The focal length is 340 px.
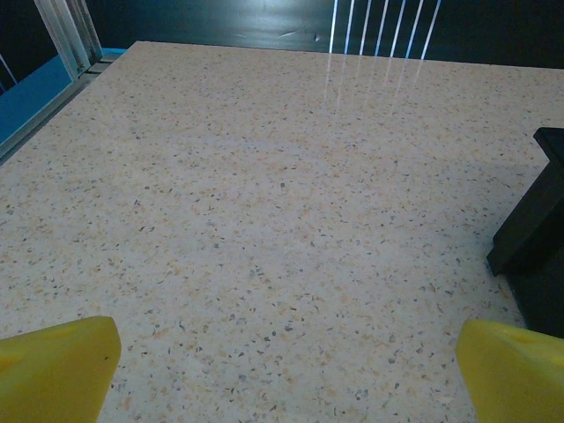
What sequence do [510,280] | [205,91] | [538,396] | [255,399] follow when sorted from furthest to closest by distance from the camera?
[205,91], [510,280], [255,399], [538,396]

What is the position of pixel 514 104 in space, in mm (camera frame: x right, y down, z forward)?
(232, -106, 339)

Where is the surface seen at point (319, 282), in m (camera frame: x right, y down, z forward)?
(0.022, 0.041, 0.198)

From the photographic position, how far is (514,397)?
0.071m

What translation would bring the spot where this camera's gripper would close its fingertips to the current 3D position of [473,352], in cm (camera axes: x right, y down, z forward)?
(4.7, 0.2, -0.8)

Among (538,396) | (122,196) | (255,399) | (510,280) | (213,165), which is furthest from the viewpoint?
(213,165)

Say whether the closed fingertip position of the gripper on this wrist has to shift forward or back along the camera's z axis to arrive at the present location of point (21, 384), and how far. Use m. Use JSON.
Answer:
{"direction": "back", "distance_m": 0.031}

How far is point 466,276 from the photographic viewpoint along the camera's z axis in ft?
0.662

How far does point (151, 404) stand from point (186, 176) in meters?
0.157

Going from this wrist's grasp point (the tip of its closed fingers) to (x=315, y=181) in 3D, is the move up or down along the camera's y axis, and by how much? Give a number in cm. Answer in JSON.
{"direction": "up", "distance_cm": 5.7}

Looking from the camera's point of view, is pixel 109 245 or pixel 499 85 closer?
pixel 109 245

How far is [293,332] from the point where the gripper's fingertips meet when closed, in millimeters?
90

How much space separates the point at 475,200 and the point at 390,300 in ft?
0.368

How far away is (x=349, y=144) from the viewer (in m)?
0.290

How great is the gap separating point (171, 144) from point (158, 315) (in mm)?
157

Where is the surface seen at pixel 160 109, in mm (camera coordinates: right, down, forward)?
(-116, -97, 327)

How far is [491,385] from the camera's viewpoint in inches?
3.10

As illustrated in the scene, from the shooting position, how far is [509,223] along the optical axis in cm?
19.0

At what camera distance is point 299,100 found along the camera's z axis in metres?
0.340

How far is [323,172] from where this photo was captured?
265 mm

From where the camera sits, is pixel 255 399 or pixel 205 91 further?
pixel 205 91

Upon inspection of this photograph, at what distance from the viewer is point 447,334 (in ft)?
0.582

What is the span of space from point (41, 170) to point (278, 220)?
19.3cm

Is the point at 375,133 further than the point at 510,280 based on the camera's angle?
Yes

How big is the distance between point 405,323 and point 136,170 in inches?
8.58

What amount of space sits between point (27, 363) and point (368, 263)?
17.4 centimetres

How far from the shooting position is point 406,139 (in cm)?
29.7
